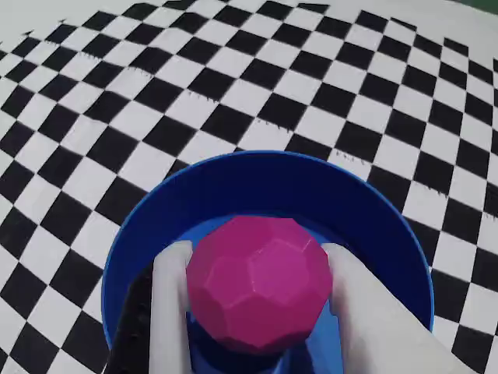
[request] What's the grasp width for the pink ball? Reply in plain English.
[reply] The span of the pink ball from edge to edge is 3.5 cm.
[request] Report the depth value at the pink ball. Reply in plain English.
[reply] The estimated depth of the pink ball from the camera is 9.1 cm.
